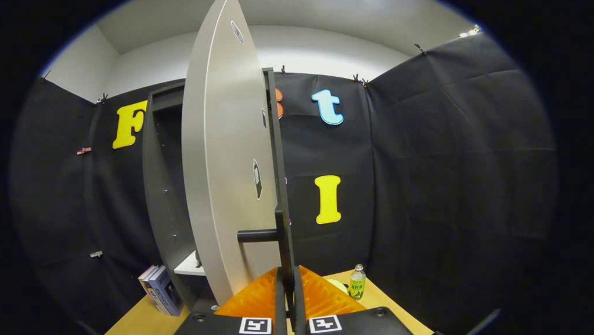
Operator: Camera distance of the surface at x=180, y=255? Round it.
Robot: 17 inches or so.
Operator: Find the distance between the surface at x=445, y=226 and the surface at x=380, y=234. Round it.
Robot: Looks like 19 inches.
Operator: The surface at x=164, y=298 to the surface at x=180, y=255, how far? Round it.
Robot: The distance is about 10 inches.
